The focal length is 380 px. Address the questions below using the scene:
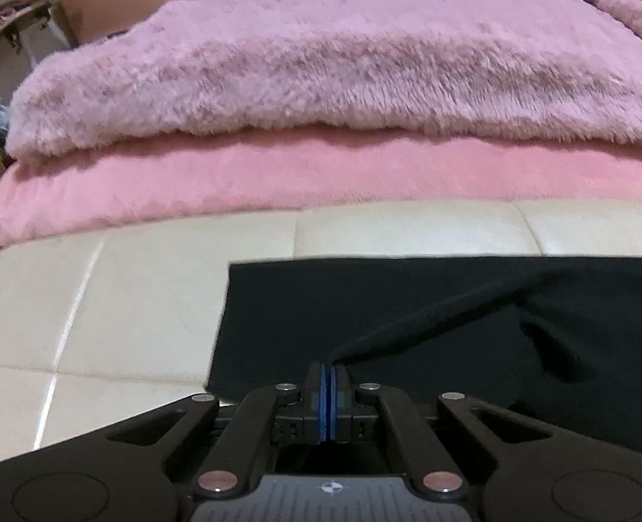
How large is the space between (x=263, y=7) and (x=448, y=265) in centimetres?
64.5

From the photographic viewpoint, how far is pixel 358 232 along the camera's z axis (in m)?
0.325

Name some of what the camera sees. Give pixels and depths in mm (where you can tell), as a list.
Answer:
- black pants (560, 347)
- cream quilted bench (135, 306): 298 mm
- pink blanket (355, 75): 312 mm

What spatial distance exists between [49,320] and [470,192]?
1.384 ft

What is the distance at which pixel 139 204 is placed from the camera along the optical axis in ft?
1.183

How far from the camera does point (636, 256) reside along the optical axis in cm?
27.4

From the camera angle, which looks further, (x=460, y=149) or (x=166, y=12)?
(x=166, y=12)

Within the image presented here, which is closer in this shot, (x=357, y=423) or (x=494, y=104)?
(x=357, y=423)

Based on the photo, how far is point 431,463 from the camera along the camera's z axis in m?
0.062

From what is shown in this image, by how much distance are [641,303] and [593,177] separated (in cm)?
17.8

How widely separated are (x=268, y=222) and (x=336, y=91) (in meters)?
0.135

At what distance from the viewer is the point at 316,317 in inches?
9.81

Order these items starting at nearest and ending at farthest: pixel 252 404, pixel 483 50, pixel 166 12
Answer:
pixel 252 404 → pixel 483 50 → pixel 166 12

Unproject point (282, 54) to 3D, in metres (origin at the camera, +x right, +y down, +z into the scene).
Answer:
(-0.036, -0.186, 0.306)

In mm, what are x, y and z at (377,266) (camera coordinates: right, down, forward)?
(40, 4, 268)

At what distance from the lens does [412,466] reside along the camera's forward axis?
6.1 cm

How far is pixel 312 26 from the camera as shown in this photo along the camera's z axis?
31.8 cm

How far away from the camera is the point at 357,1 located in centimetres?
58.3
